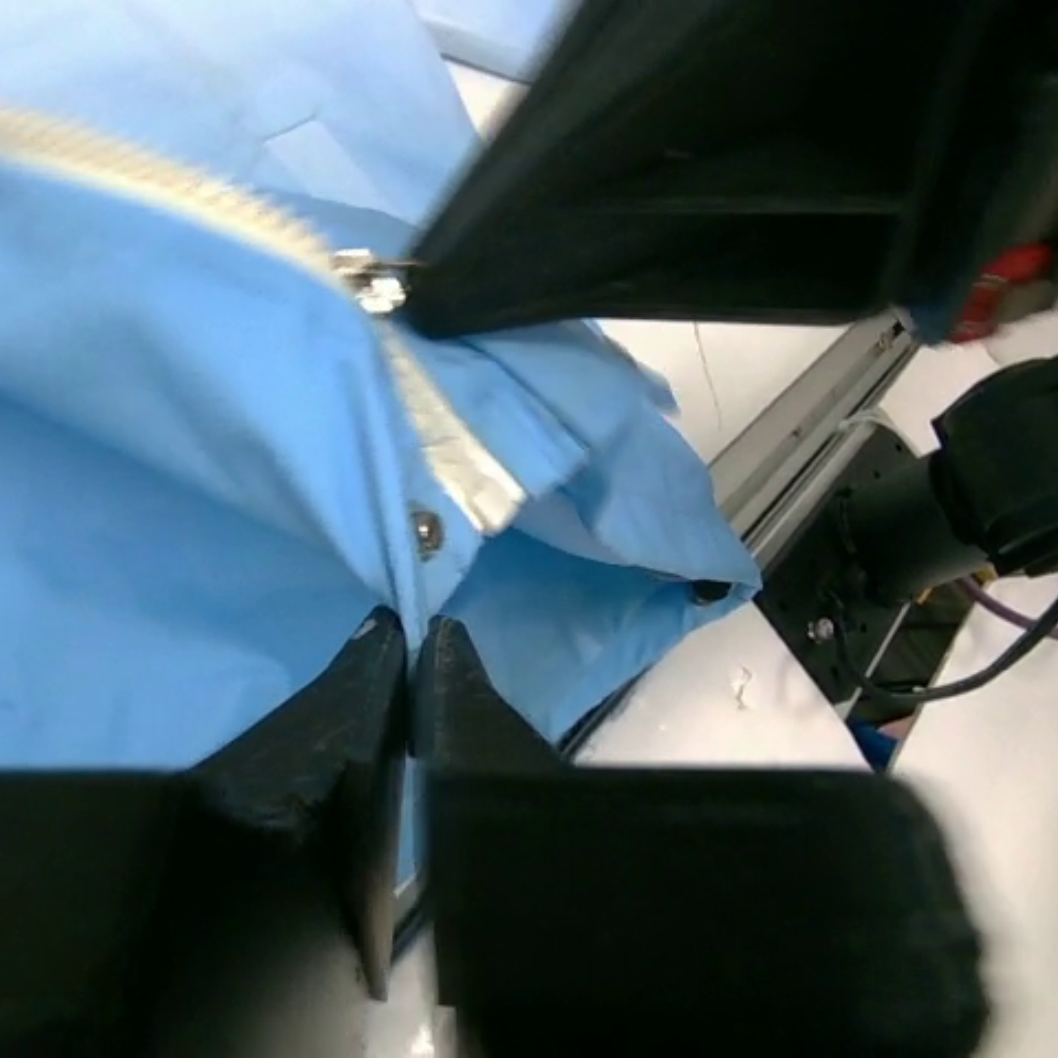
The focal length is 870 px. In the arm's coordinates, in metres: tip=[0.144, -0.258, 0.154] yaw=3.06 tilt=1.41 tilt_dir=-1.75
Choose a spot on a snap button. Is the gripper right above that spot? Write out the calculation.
Snap button: pixel (428, 530)
Spot straight below the gripper: (214, 770)
Error right in the image ≈ -0.005 m (as if seen from straight overhead; perspective puts the point's pixel right of the landing spot)
Error up in the image ≈ 0.014 m
Image right, in the arm's axes = (cos(yaw), sin(yaw)) = (cos(3.06), sin(3.06)) = (-0.997, 0.082)
Image up, in the arm's axes = (-sin(yaw), cos(yaw)) = (-0.082, -0.997)
Move = error right * image right + error up * image up = -0.005 * (-0.997, 0.082) + 0.014 * (-0.082, -0.997) = (0.004, -0.014) m
New position = tip + move = (0.144, -0.258) + (0.004, -0.014) = (0.148, -0.272) m
Distance to move = sqrt(0.004^2 + (-0.014)^2) = 0.015 m
Lined up (within 0.02 m)? 0.015 < 0.02, so yes
